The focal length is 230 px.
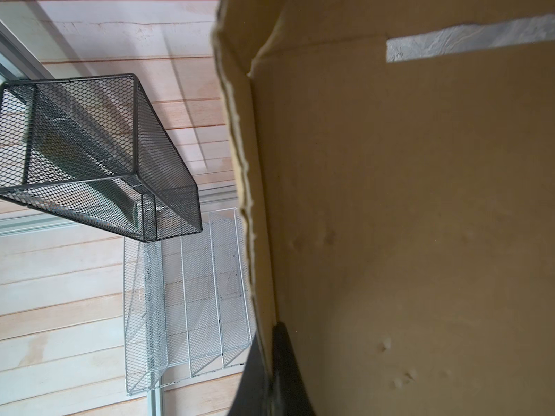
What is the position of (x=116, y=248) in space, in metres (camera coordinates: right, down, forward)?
(-0.446, 0.105, 0.628)

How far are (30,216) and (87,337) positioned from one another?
336mm

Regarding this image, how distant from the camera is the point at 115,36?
25.2 cm

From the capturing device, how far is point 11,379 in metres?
0.54

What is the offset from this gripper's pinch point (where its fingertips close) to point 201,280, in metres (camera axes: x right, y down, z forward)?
(-0.201, 0.134, 0.529)

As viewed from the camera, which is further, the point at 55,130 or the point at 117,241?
the point at 117,241

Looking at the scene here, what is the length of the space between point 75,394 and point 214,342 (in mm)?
344

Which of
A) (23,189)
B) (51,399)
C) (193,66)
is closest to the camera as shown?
(23,189)

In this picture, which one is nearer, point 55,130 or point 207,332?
point 55,130

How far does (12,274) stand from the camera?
1.899 feet

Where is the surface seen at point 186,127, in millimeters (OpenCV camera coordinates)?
(-166, -138, 415)

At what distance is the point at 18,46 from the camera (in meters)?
0.22

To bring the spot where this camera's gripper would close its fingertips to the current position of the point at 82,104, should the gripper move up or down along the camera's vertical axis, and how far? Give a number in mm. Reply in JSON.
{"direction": "up", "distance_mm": 153}

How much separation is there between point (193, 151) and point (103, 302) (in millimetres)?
455

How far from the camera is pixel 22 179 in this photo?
20.5cm

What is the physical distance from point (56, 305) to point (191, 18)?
721 millimetres

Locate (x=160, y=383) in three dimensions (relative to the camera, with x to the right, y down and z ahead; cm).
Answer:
(-28.4, 40.0, 56.1)

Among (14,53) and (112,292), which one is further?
(112,292)

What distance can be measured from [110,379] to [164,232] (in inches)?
15.07

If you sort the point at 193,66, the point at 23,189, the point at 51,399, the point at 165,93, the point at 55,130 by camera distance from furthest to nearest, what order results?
the point at 51,399 > the point at 165,93 > the point at 193,66 > the point at 55,130 > the point at 23,189

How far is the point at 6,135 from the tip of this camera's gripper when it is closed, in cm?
30.3

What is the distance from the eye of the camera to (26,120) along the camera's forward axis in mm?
219

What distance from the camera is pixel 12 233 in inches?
23.44

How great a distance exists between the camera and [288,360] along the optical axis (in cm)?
7.3

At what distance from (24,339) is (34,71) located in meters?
0.66

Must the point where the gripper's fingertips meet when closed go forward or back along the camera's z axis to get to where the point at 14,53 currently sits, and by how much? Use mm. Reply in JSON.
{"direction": "forward", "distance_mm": 117}

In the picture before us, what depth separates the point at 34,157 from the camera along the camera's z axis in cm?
21.7
